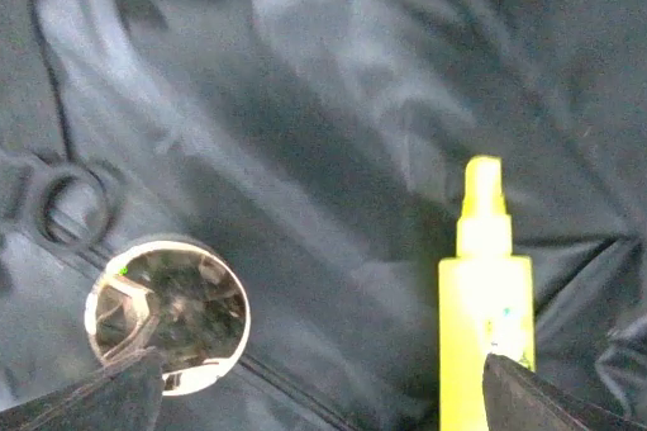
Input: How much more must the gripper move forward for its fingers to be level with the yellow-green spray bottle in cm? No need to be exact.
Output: 8 cm
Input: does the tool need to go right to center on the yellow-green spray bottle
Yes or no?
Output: yes
